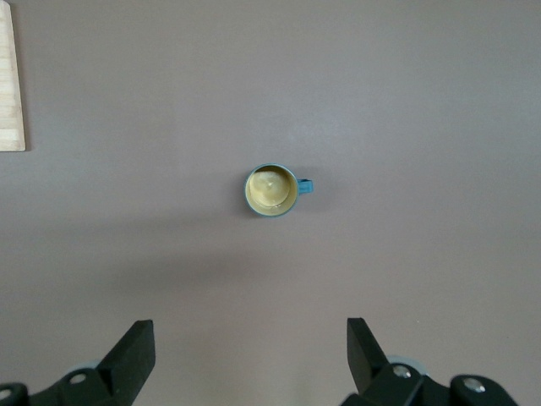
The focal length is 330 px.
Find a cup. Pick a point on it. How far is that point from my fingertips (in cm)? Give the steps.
Where the fingertips would meet: pixel (251, 323), depth ≈ 16.4 cm
Cup: pixel (273, 189), depth ≈ 56.9 cm
Ahead = object depth - fingertip depth = 56.9 - 16.4 = 40.5 cm
Right of the fingertips ≈ 1.2 cm
Down from the fingertips ≈ -8.5 cm
Total distance = √(ahead² + right² + down²) = √(40.5² + 1.2² + (-8.5)²) = 41.4 cm
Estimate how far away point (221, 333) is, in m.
0.616
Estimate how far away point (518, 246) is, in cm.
61.5
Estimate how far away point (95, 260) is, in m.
0.592
